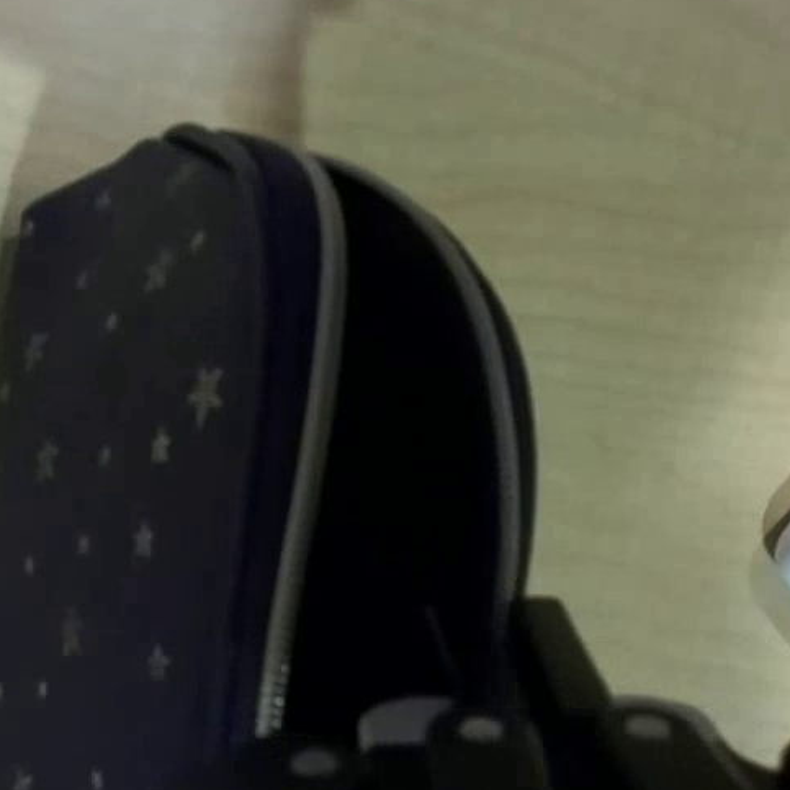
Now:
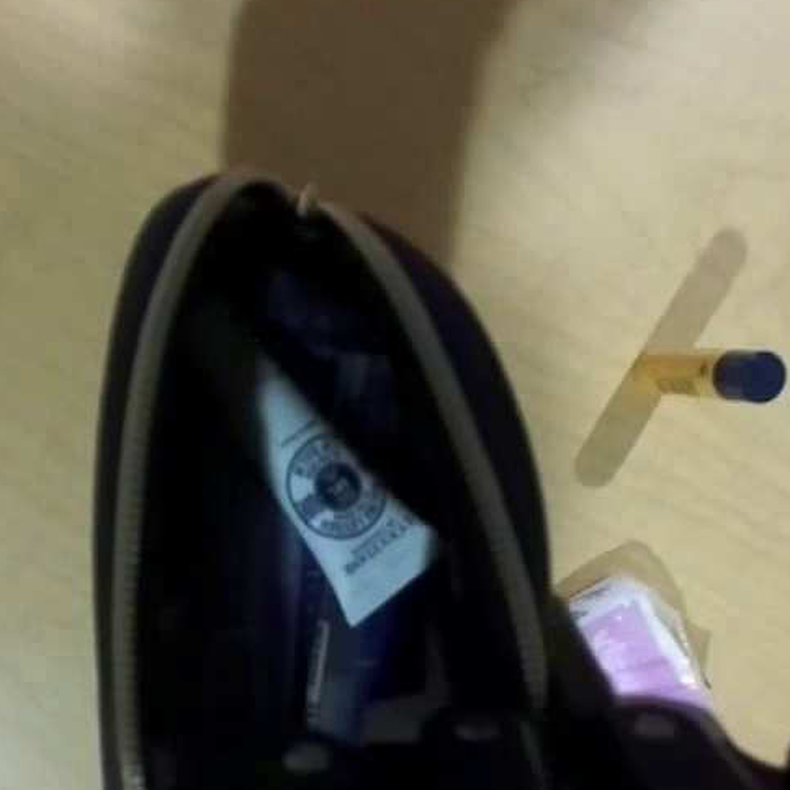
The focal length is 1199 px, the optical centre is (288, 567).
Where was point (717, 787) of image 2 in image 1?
on the gripper
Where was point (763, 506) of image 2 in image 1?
out of view
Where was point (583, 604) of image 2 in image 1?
out of view
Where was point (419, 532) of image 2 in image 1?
moved
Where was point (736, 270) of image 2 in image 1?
out of view
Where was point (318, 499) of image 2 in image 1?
moved
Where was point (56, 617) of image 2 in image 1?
out of view
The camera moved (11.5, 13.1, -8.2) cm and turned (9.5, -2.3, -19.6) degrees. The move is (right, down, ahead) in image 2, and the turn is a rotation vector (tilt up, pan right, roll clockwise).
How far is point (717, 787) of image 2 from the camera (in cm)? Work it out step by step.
In image 1: it moves with the camera, so can't triangulate
Depth ≈ 11.6 cm
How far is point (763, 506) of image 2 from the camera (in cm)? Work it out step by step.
In image 1: out of view, so can't triangulate
Depth ≈ 43.2 cm
